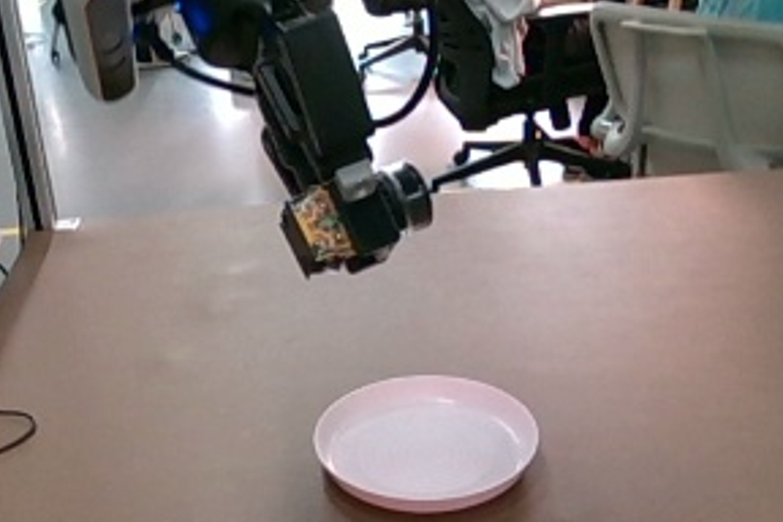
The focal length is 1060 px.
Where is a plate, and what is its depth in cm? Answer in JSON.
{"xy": [406, 441], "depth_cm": 89.8}
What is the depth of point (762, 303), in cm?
108.7
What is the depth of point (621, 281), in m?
1.163
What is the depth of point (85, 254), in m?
1.369
